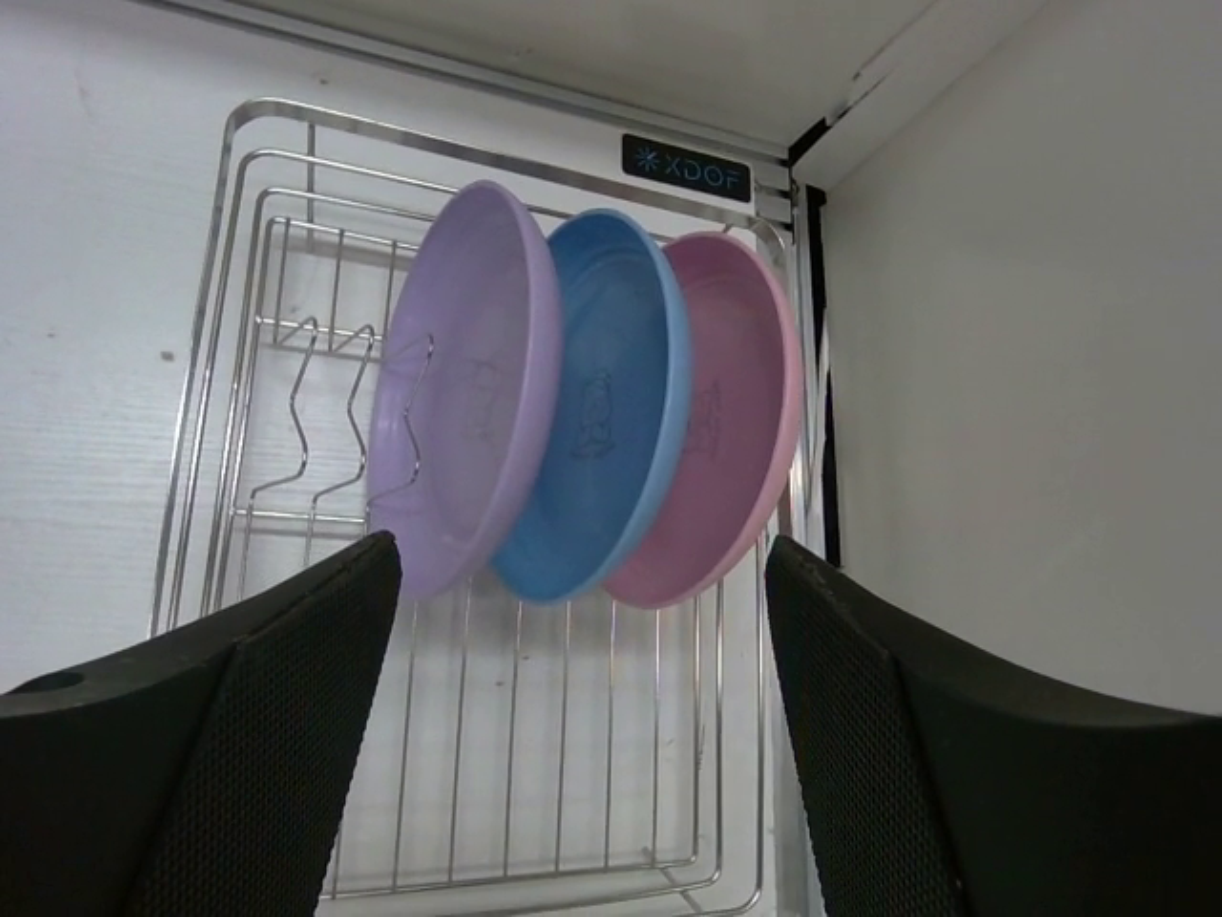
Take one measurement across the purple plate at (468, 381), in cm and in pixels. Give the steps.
True span ≈ 17.6 cm
Opposite edges: (433, 594), (501, 187)
Span in pixels = √((501 - 433)² + (594 - 187)²) = 413 px
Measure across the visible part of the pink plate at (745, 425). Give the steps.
True span ≈ 16.6 cm
Opposite edges: (686, 599), (748, 247)
Span in pixels = √((748 - 686)² + (599 - 247)²) = 357 px
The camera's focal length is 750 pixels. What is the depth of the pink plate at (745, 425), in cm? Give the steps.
Depth = focal length · true span / span in pixels = 750 · 16.6 / 357 = 34.9 cm
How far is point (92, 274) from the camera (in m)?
0.407
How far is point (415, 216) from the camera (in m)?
0.474
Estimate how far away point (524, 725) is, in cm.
45.0
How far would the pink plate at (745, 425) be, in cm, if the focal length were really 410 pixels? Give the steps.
Depth = focal length · true span / span in pixels = 410 · 16.6 / 357 = 19.1 cm
